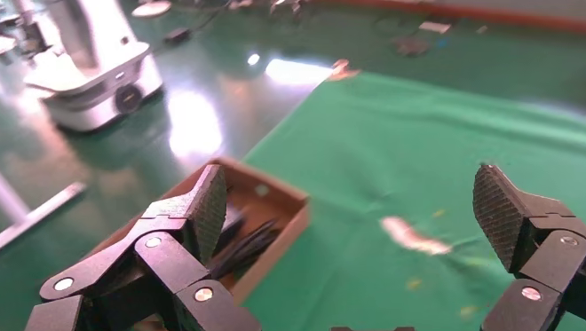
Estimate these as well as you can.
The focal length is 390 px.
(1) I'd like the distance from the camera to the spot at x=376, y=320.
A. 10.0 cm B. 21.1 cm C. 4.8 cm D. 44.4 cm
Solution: D. 44.4 cm
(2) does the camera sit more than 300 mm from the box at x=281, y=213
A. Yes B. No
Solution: A. Yes
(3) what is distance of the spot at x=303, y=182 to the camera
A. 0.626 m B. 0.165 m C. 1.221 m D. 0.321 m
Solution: A. 0.626 m
